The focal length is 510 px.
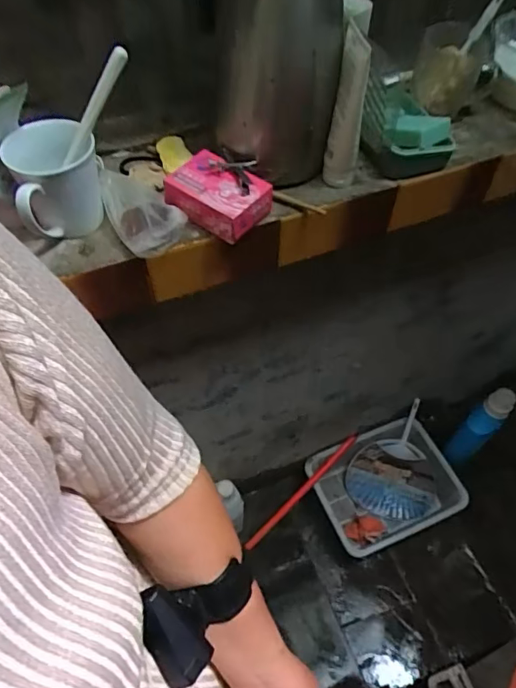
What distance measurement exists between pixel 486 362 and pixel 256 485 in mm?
707

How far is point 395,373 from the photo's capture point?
1195 millimetres

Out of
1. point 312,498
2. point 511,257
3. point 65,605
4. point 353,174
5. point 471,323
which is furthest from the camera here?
point 312,498

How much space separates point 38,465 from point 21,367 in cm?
4.6

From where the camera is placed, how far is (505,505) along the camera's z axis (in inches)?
54.76

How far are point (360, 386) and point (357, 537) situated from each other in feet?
1.371

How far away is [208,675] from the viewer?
42.1 cm

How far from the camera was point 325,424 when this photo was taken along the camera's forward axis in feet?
4.050

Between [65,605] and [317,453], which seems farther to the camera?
[317,453]

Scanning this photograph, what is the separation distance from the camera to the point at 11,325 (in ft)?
0.678

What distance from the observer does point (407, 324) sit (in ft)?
3.483

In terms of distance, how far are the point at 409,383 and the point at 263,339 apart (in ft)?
1.947

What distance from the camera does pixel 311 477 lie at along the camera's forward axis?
131.8 cm

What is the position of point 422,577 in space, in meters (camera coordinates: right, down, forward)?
(0.412, 0.585, 1.273)

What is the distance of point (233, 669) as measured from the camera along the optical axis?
1.354ft

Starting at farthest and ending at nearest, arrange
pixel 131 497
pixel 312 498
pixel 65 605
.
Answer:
pixel 312 498 > pixel 131 497 > pixel 65 605

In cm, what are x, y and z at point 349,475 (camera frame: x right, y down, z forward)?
(25.2, 36.2, 139.6)

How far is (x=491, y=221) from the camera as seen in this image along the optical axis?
90.0 centimetres

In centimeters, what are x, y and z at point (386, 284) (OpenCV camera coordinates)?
(22.5, -10.5, 89.1)

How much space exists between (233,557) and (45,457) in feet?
0.748

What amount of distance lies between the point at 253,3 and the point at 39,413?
1.493ft

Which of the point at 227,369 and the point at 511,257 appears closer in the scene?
the point at 227,369

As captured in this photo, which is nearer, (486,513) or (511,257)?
(511,257)
